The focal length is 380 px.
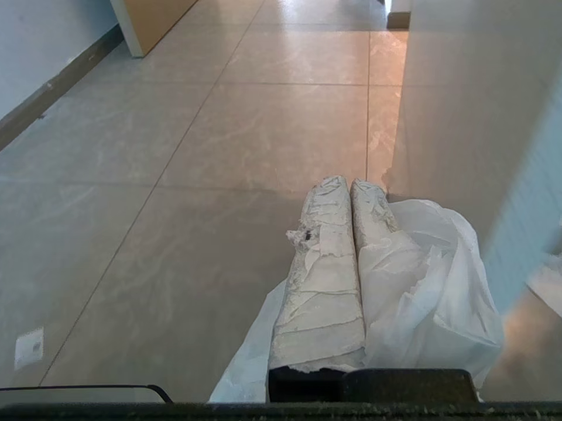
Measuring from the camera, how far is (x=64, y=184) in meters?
1.212

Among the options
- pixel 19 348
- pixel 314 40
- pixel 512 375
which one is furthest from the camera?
pixel 314 40

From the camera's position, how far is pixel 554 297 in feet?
2.558

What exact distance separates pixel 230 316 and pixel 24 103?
47.38 inches

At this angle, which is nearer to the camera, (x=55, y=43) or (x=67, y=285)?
(x=67, y=285)

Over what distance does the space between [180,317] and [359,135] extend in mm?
790

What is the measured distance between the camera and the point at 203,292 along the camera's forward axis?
0.887m

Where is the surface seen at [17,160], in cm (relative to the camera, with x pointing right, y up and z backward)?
(-86.6, 16.5, -132.0)

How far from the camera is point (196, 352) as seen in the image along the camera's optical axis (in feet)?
2.580

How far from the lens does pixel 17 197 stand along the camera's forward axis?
1187 mm

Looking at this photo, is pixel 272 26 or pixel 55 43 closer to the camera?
pixel 55 43

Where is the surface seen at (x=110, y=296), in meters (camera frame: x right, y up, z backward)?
(-0.393, -0.198, -0.908)

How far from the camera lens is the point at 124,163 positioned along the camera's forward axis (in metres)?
1.257

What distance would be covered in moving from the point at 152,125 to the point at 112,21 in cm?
88.5

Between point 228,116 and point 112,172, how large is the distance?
44.0 centimetres

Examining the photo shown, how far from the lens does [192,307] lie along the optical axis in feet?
2.822

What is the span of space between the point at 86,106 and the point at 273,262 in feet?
3.588

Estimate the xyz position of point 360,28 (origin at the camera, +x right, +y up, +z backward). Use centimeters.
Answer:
(39.9, 91.4, -186.9)

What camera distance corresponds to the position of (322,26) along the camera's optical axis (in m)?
1.918

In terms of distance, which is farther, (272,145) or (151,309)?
(272,145)

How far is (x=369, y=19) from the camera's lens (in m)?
1.946

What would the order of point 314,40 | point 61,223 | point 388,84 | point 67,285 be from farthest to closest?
1. point 314,40
2. point 388,84
3. point 61,223
4. point 67,285

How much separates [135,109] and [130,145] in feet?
0.785
